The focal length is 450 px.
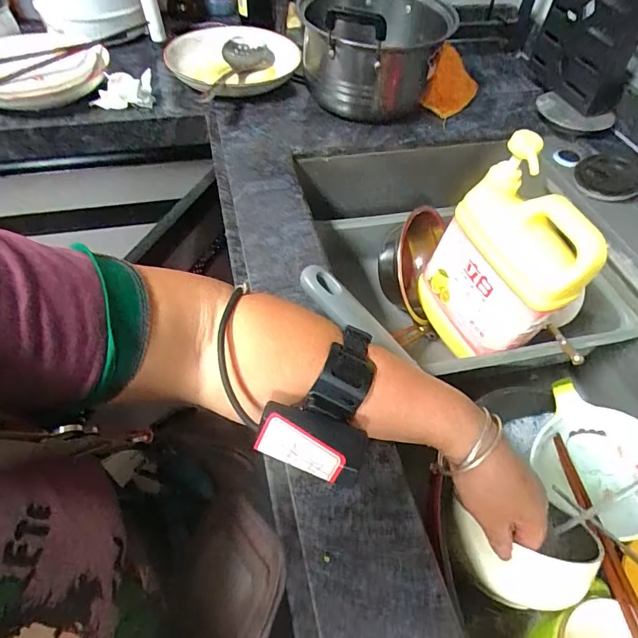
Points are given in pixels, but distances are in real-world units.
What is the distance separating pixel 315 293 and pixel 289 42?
1.834 feet

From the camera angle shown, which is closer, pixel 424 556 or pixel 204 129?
pixel 424 556

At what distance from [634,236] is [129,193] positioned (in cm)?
70.9

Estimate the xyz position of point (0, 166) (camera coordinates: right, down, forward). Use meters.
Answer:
(-0.444, -0.213, 0.625)

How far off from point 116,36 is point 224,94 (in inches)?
8.56

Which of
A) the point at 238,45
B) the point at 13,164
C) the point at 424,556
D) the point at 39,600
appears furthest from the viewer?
the point at 238,45

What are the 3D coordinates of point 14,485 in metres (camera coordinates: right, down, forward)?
(-0.160, 0.087, 0.235)

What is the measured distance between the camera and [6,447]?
0.711 feet

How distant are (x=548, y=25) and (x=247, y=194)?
1.772ft

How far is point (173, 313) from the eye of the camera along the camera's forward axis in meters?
0.300

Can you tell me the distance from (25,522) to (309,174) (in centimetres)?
52.9

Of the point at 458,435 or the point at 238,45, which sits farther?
the point at 238,45

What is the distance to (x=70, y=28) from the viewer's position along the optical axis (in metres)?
0.701

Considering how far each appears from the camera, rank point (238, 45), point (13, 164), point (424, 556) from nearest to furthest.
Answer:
point (424, 556), point (13, 164), point (238, 45)

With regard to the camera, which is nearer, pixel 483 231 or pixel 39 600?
pixel 39 600

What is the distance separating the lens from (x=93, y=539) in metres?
0.260

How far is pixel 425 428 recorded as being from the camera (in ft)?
1.020

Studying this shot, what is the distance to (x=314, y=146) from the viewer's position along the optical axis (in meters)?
0.616

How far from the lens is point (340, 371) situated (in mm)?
306

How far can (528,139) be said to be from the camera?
40.1 centimetres

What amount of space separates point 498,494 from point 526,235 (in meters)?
0.248

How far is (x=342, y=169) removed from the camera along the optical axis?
2.096ft

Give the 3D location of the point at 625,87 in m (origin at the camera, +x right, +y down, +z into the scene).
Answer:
(0.434, -0.328, 0.634)
